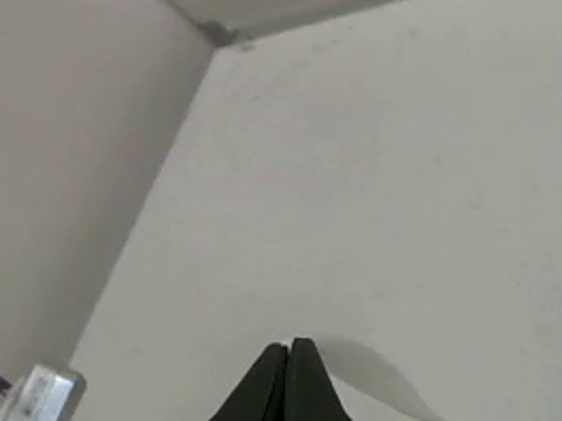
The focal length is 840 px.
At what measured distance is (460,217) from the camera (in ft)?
1.816

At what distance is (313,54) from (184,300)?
259 mm

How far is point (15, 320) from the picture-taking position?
0.862 metres

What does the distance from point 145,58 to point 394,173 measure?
444mm

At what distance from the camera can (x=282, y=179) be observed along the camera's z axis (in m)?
0.722

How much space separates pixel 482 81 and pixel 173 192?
0.354 meters

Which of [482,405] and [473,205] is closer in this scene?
[482,405]

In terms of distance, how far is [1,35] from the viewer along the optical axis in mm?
853

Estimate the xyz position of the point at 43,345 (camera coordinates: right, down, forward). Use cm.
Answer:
(-24.8, 14.2, 88.2)

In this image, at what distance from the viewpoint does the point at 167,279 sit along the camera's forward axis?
0.768 metres

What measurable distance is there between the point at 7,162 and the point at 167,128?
194 mm

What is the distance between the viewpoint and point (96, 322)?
2.675 ft

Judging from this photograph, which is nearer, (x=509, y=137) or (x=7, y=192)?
(x=509, y=137)

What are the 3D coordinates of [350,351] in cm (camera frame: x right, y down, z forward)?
(4.7, 9.6, 56.0)

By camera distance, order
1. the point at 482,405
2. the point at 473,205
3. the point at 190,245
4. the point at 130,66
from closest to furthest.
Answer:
the point at 482,405
the point at 473,205
the point at 190,245
the point at 130,66

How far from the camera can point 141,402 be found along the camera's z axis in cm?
69.5

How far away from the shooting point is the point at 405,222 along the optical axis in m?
0.590

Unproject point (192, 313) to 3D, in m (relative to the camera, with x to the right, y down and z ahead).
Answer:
(-0.074, 0.088, 0.711)

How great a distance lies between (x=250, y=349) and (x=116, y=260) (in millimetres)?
279

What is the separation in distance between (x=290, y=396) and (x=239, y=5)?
0.852 metres

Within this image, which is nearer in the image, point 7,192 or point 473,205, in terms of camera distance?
point 473,205

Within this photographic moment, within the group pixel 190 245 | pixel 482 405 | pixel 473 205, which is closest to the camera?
pixel 482 405

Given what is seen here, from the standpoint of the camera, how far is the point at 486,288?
50.9 cm
